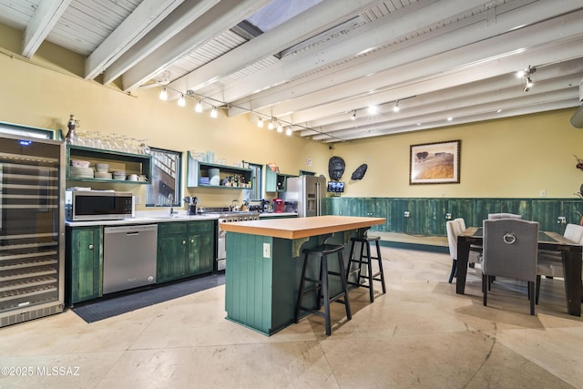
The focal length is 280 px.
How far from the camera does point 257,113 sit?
5816 millimetres

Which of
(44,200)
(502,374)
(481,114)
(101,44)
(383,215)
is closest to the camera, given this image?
(502,374)

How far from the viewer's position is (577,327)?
8.95ft

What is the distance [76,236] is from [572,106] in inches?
322

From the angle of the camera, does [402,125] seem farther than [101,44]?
Yes

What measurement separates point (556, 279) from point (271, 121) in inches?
231

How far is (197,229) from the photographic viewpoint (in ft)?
13.8

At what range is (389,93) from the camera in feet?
15.6

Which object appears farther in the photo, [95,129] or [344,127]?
[344,127]

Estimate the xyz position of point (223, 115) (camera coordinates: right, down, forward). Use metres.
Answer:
(-1.38, -1.61, 5.59)

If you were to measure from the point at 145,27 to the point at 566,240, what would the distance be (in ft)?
17.9

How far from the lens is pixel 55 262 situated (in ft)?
9.55

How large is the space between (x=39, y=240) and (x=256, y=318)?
94.9 inches

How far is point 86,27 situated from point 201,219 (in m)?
2.72

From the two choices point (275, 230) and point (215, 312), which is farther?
point (215, 312)

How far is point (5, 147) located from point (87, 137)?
3.70ft

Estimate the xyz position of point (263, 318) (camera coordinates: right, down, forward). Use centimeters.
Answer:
(-25, 113, 251)

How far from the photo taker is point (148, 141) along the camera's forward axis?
4391mm

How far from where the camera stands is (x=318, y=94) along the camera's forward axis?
5055mm

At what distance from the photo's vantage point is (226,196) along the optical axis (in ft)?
18.2

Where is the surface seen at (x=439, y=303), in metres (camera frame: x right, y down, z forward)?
(1.79, 1.32, 3.33)

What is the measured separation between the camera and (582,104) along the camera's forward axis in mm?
4160

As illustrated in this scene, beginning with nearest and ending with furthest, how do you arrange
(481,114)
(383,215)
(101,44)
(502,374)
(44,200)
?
(502,374), (44,200), (101,44), (481,114), (383,215)
